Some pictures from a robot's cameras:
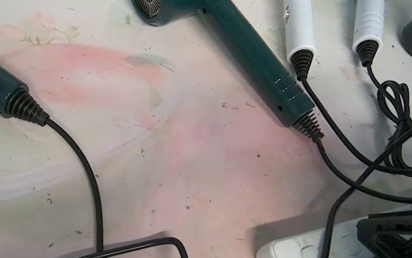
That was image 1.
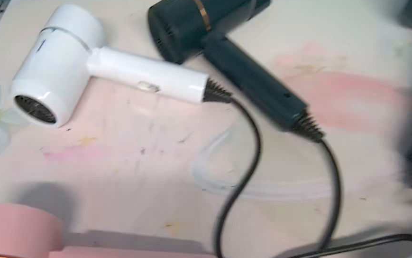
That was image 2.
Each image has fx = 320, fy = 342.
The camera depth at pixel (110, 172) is 12.4 inches.
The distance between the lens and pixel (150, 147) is 13.1 inches.
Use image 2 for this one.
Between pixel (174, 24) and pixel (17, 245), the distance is 9.8 inches.
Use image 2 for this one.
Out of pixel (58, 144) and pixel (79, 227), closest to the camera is pixel (79, 227).
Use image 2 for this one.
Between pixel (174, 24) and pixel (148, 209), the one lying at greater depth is pixel (174, 24).
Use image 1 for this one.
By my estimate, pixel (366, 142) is 14.8 inches from the camera.
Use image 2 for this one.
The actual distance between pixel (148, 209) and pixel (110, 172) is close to 2.3 inches.
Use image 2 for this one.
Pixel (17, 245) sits 8.6 inches from the camera.
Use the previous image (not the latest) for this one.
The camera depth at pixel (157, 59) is 13.5 inches.
